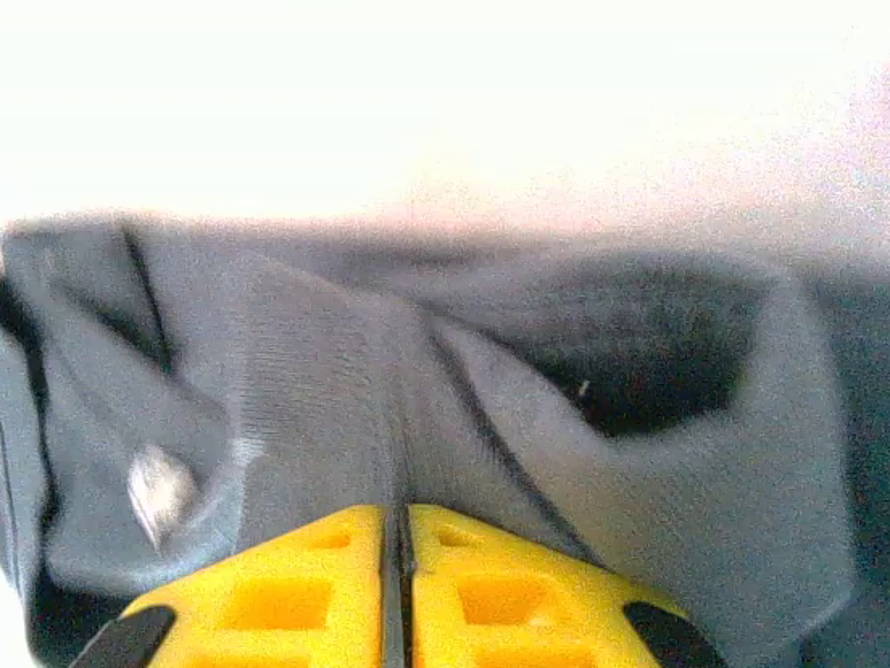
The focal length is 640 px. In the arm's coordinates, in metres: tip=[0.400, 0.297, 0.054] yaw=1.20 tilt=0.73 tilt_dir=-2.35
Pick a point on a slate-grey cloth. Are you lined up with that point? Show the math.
Slate-grey cloth: at (629, 409)
Spot straight below the gripper: (460, 491)
Gap right in the picture ~ 0.021 m
Gap up in the picture ~ 0.015 m
Picture right, in the arm's axes = (cos(yaw), sin(yaw)) = (cos(1.20), sin(1.20)) = (0.362, 0.932)
Picture up, in the arm's axes = (-sin(yaw), cos(yaw)) = (-0.932, 0.362)
Move = gap right * picture right + gap up * picture up = 0.021 * (0.362, 0.932) + 0.015 * (-0.932, 0.362) = (-0.006, 0.025) m
New position = tip + move = (0.400, 0.297) + (-0.006, 0.025) = (0.394, 0.322) m
Distance to move = sqrt((-0.006)**2 + 0.025**2) = 0.026 m
Lined up (within 0.02 m)? 0.026 >= 0.02, so no
